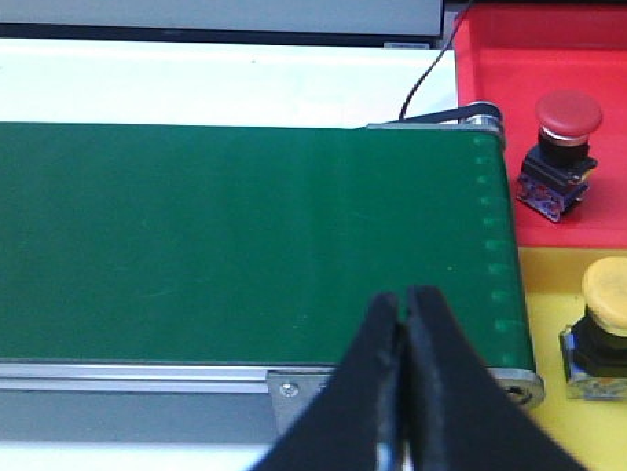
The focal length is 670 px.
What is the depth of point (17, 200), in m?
0.34
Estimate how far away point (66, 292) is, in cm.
30.2
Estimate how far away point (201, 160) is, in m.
0.36
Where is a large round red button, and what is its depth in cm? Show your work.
Position in the image: (569, 113)
Opposite edges: (536, 114), (601, 114)
Span in the image = 601 - 536 = 65 px
Actual span ≈ 3.6 cm
Distance from the camera = focal length · actual span / span in the image = 670 · 3.6 / 65 = 37.1 cm
